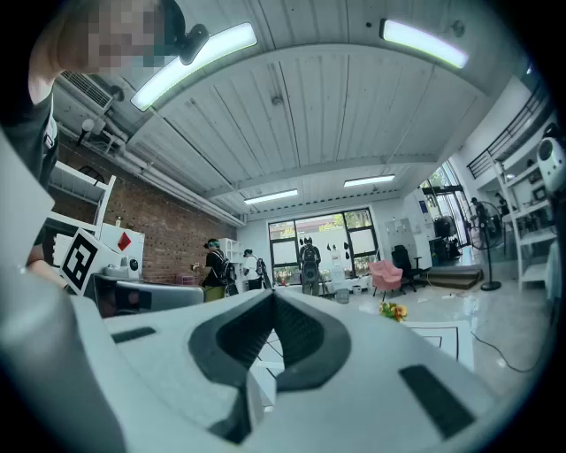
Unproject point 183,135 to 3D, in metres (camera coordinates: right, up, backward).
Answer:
(-1.364, 1.318, -1.483)

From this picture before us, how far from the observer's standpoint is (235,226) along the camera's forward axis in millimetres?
4738

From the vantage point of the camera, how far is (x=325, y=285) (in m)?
3.454

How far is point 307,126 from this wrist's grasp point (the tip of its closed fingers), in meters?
2.177

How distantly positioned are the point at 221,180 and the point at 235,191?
0.390 m

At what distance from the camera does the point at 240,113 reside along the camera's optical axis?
1367mm

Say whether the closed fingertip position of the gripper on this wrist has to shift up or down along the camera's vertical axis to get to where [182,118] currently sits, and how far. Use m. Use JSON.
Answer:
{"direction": "up", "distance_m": 1.456}

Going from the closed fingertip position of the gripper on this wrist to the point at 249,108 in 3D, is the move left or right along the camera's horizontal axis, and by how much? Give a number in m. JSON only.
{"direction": "left", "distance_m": 0.334}

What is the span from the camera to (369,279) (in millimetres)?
3152

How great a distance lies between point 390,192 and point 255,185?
437.4cm

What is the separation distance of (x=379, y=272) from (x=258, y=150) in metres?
3.618

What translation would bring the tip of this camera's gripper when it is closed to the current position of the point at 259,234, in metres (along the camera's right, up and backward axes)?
(-0.628, -0.242, -4.553)

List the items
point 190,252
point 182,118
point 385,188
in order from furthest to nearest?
point 385,188 > point 190,252 > point 182,118

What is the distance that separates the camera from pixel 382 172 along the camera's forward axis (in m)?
2.696

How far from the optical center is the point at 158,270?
173.2 cm

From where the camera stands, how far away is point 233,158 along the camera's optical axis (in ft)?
6.993

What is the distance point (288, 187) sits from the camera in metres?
3.230

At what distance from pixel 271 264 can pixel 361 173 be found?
12.234 feet

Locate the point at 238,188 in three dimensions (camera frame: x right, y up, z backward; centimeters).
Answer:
(-84.8, 83.2, -277.1)

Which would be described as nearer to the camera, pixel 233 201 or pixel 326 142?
pixel 326 142

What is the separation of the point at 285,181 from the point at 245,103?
1.896 meters

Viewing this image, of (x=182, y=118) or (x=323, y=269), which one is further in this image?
(x=323, y=269)

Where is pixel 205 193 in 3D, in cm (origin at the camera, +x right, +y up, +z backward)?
(-171.6, 79.3, -292.8)

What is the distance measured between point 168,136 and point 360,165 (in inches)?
130.73

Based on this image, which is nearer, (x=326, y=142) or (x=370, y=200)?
(x=326, y=142)

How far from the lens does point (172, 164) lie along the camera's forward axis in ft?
6.312

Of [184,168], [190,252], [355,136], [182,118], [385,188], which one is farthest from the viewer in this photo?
[385,188]
